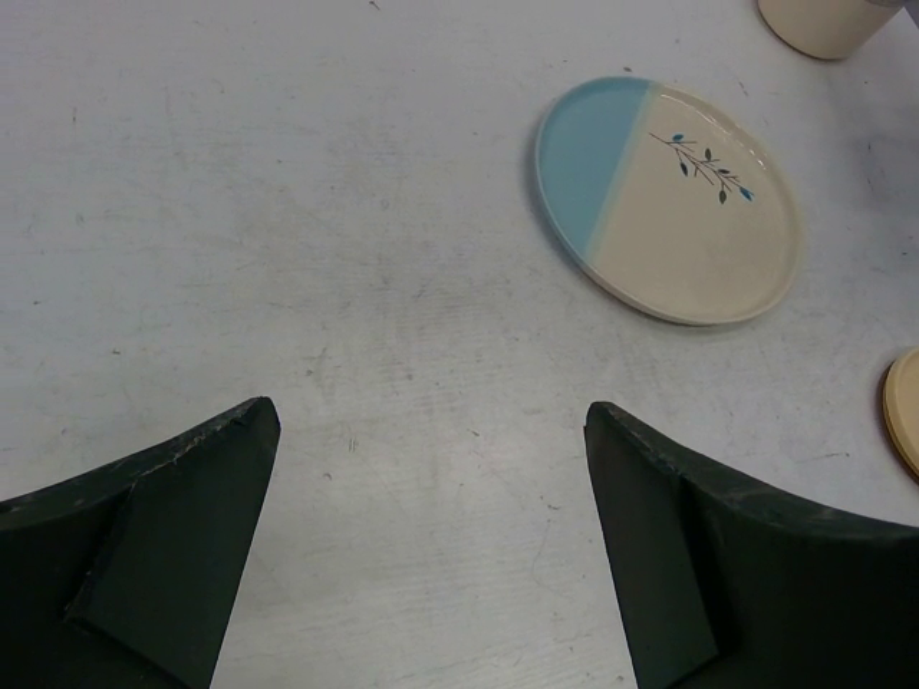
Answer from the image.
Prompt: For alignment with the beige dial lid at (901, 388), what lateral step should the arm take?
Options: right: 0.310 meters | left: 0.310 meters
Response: right: 0.310 meters

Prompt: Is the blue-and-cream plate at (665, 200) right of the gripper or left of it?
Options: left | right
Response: right

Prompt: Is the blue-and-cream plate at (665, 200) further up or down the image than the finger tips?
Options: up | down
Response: up

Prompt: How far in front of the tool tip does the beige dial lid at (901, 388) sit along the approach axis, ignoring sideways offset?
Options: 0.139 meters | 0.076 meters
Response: 0.139 meters

